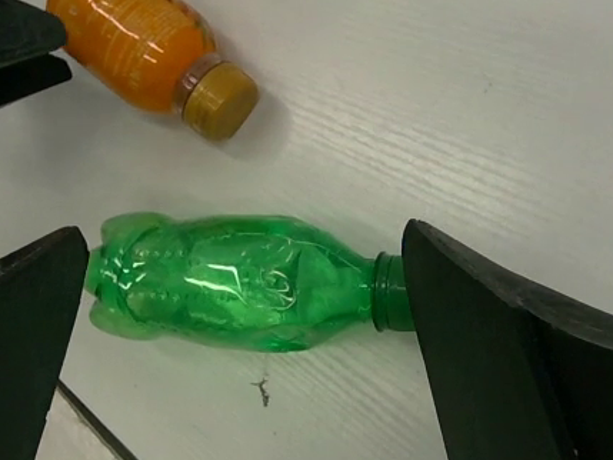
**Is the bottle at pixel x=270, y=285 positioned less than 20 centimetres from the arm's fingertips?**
yep

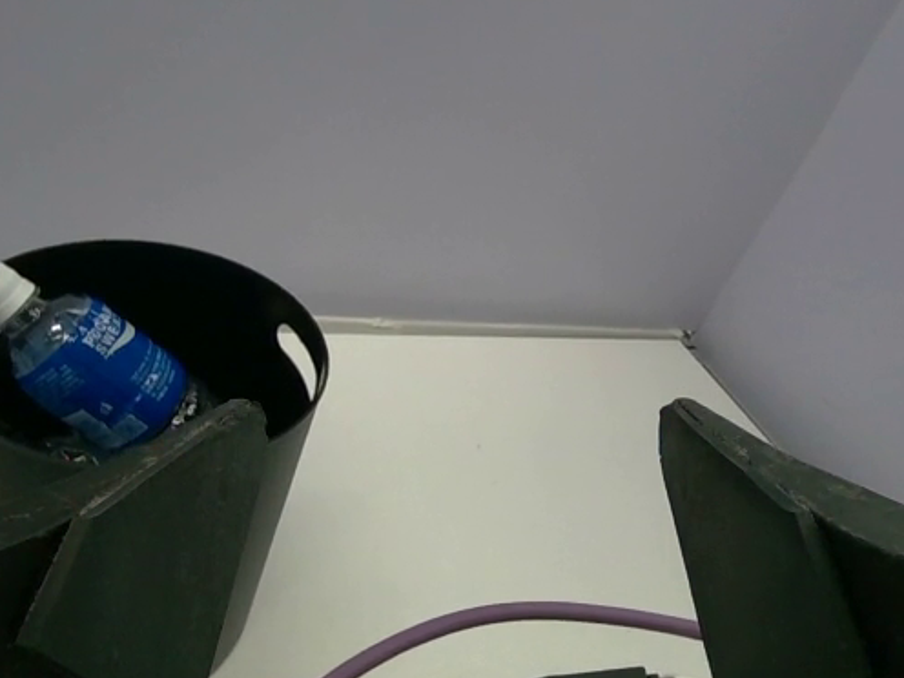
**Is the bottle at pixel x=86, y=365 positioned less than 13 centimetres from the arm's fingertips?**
nope

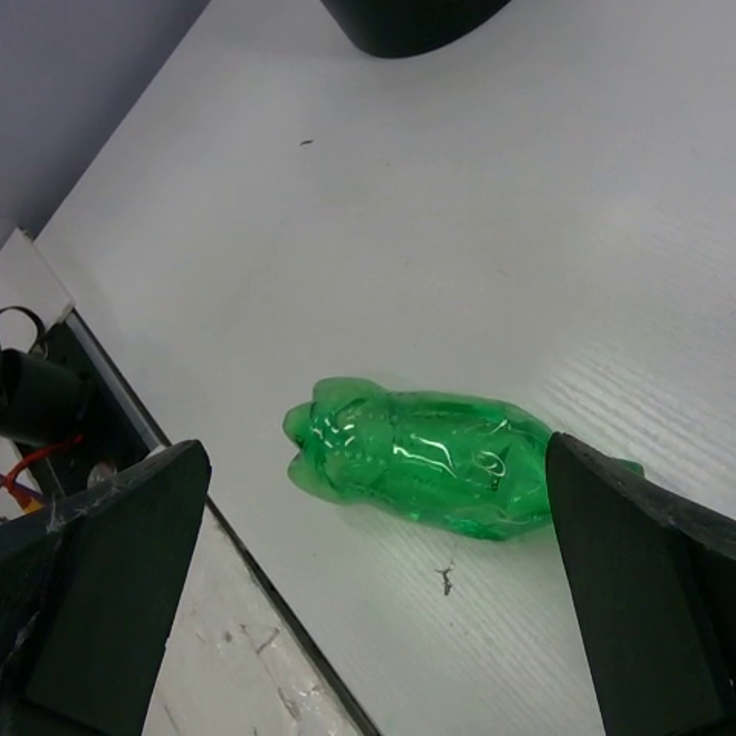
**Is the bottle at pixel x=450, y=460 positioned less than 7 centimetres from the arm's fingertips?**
nope

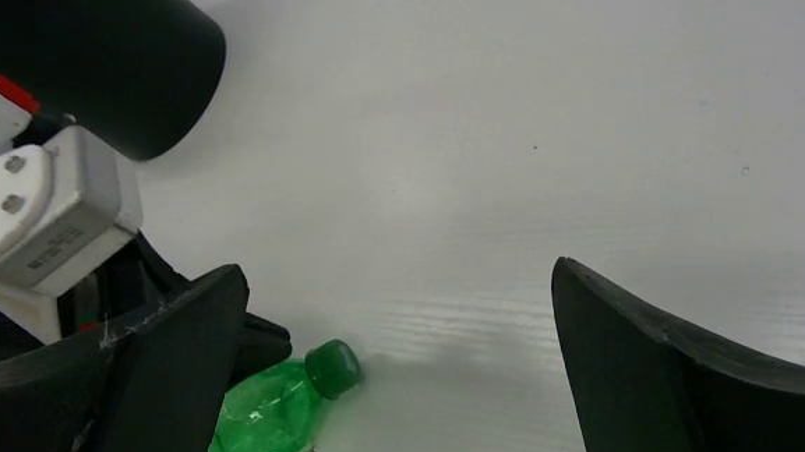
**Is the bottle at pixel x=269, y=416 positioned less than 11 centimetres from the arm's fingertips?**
nope

